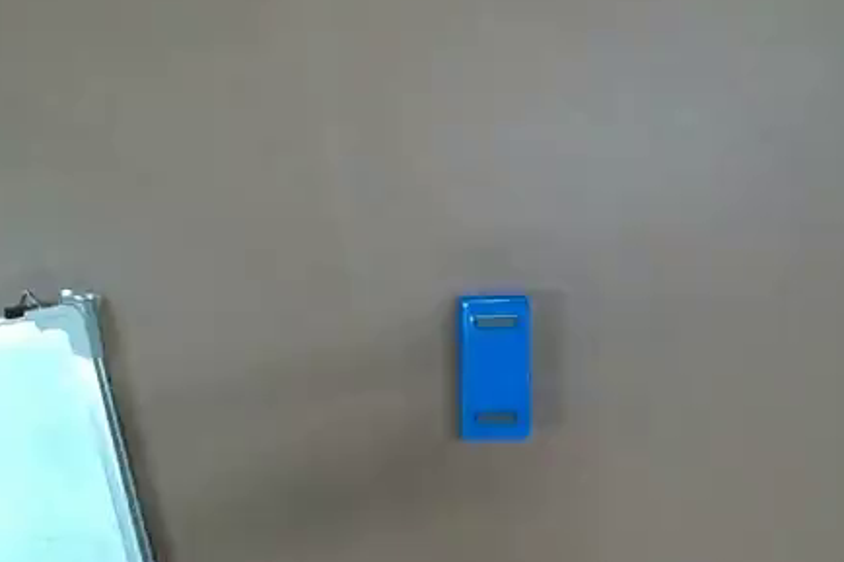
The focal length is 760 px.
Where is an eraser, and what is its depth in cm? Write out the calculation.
Position in the image: (494, 364)
Opposite edges: (493, 296), (493, 440)
Size in the image = 440 - 296 = 144 px
Physical size ≈ 10.8 cm
Depth = focal length · physical size / size in the image = 760 · 10.8 / 144 = 57.0 cm
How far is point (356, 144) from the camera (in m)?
0.576
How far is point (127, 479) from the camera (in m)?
0.596
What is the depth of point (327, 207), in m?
0.582
